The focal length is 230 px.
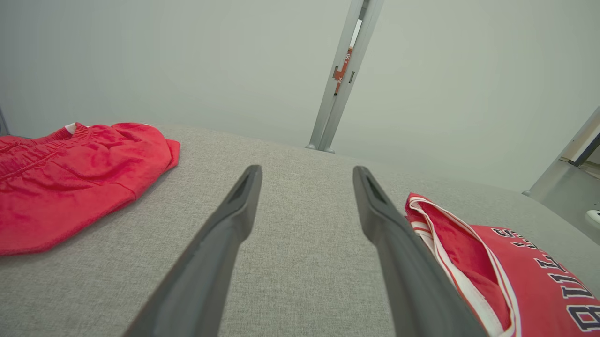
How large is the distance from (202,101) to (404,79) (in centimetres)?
61.9

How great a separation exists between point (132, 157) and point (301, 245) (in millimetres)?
210

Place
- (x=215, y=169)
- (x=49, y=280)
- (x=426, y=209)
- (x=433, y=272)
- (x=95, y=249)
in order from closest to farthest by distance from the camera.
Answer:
(x=433, y=272)
(x=49, y=280)
(x=95, y=249)
(x=426, y=209)
(x=215, y=169)

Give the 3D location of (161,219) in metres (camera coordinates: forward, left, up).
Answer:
(0.229, 0.140, -0.059)

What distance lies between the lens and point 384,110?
2.440ft

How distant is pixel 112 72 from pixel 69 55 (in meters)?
0.11

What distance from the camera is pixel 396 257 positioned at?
2.59 inches

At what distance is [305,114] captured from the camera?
73.3 cm

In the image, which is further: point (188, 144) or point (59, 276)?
point (188, 144)

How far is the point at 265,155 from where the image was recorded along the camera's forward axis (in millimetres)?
390

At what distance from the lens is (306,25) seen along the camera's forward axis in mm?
603

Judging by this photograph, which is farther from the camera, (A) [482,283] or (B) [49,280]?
(A) [482,283]

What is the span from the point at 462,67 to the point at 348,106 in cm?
36.5

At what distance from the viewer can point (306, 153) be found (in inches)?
17.29

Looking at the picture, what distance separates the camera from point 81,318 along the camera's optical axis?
14.8cm

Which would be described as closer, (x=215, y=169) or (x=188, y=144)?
(x=215, y=169)

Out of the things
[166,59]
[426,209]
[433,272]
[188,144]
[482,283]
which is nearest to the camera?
[433,272]

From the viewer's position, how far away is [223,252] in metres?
0.07

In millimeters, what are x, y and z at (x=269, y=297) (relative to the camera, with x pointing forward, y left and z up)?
(192, 25, -115)

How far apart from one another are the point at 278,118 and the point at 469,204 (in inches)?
21.30

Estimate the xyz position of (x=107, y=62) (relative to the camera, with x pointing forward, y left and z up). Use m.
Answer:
(0.612, 0.531, 0.275)

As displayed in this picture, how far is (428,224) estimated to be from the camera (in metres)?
0.27

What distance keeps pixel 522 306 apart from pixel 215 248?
29.5 centimetres
